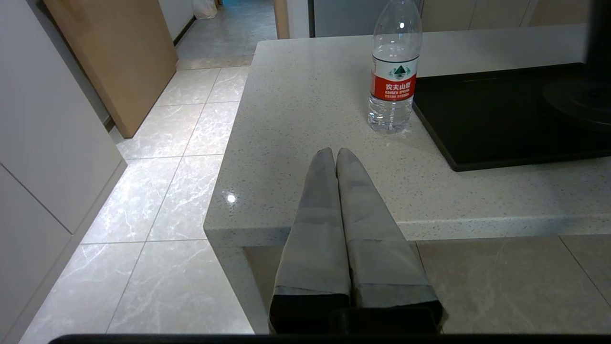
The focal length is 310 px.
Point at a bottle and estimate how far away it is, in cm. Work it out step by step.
Location: (397, 31)
Edge pixels: (372, 64), (416, 67)
Span in pixels = √((416 − 372)² + (67 − 64)²) = 44 px
Actual span ≈ 6.0 cm
Depth = focal length × actual span ÷ span in pixels = 310 × 6.0 ÷ 44 = 42.3 cm
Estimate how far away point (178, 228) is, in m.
1.536
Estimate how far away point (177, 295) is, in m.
1.271
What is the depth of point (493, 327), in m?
1.038
